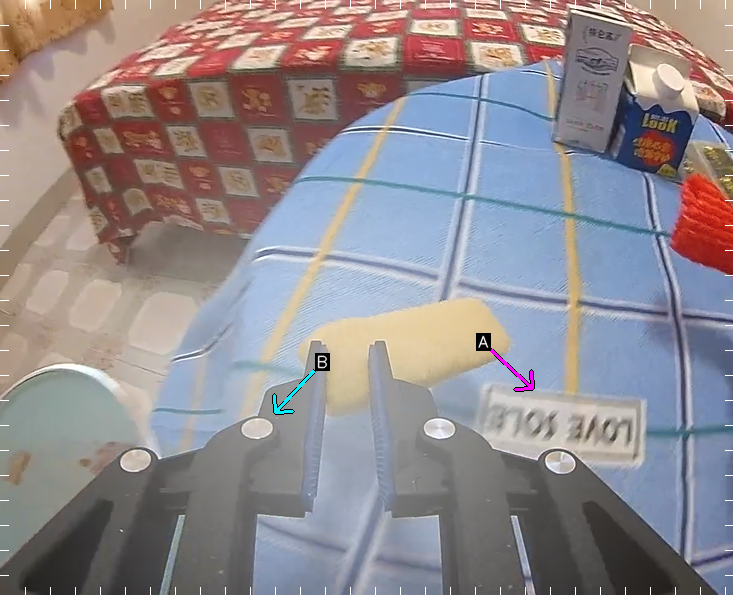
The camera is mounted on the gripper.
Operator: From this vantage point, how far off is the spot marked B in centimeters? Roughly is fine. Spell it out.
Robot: Nine centimetres.
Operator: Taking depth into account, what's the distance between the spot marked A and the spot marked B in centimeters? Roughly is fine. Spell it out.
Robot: Fifteen centimetres.
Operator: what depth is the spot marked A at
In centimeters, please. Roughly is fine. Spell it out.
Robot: Nineteen centimetres.
